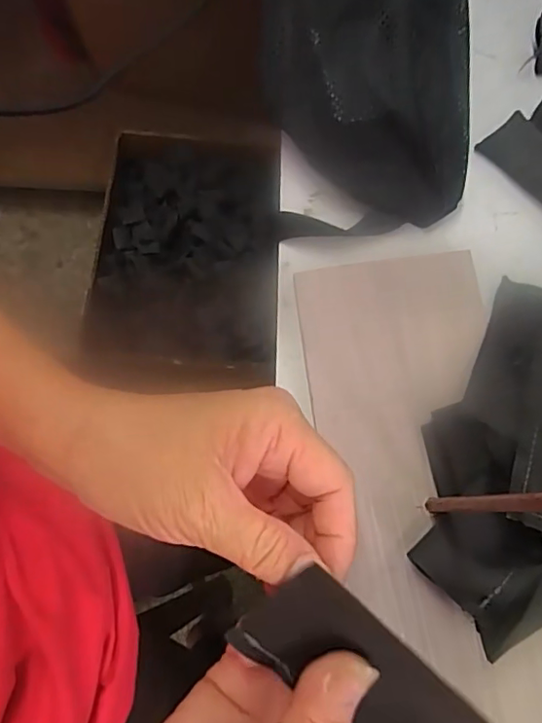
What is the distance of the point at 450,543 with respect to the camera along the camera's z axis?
0.940 feet

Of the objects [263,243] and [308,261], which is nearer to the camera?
[308,261]

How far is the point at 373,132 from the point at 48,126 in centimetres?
98.3

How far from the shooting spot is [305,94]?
36.8 centimetres

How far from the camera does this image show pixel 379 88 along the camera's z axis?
34.3cm

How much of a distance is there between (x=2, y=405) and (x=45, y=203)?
3.919ft

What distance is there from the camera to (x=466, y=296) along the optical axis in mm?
346

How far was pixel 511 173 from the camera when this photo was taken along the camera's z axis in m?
0.390

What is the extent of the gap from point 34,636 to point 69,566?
0.033 metres

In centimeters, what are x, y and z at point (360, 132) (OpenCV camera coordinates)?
(6.1, -15.3, 35.9)

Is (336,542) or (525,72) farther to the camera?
(525,72)

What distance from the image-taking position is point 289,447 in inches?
7.69

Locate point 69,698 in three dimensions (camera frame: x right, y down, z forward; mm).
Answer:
(-100, 169, 290)

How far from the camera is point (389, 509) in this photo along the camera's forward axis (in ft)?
1.031

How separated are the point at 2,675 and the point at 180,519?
15.3 centimetres

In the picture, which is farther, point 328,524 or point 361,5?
point 361,5

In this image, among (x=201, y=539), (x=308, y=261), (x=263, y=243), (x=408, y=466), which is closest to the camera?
(x=201, y=539)

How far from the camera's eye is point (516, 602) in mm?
271

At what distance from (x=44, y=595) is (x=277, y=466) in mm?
159

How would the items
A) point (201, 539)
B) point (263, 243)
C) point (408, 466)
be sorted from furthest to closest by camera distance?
1. point (263, 243)
2. point (408, 466)
3. point (201, 539)

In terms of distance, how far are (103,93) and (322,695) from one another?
1.240 meters

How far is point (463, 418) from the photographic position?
12.15 inches

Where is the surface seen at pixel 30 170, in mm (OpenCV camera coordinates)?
(-470, -379, 1112)
